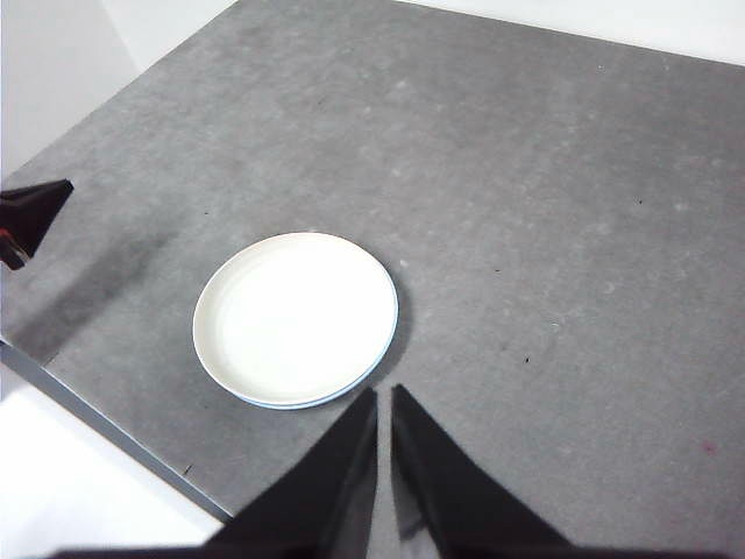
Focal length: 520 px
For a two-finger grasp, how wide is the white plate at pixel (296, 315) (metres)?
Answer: around 0.194 metres
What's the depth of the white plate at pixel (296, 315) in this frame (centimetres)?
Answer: around 54.3 centimetres
